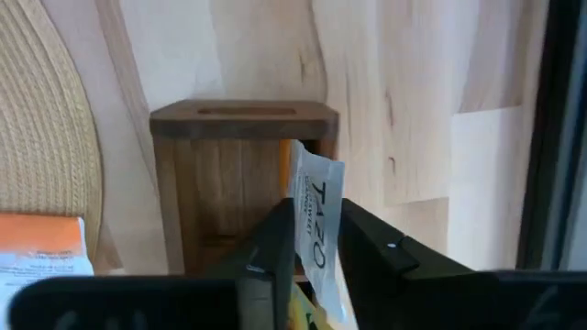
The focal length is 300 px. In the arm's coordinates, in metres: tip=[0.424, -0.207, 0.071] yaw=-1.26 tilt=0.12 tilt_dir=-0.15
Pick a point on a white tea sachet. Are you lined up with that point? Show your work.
White tea sachet: at (315, 228)
Where the gripper would land: (319, 215)
Offset right in the image ≈ -0.003 m
Offset up in the image ≈ 0.001 m
Image right, in the arm's axes = (cos(yaw), sin(yaw)) = (cos(-1.26), sin(-1.26)) = (0.306, -0.952)
Image up, in the arm's axes = (-sin(yaw), cos(yaw)) = (0.952, 0.306)
Move = offset right · image right + offset up · image up = -0.003 · (0.306, -0.952) + 0.001 · (0.952, 0.306) = (0.000, 0.003) m
Target = tip + move = (0.424, -0.207) + (0.000, 0.003) = (0.424, -0.204) m
Length of the move = √(0.000² + 0.003²) = 0.003 m
Lined up (within 0.02 m)? 0.003 < 0.02, so yes
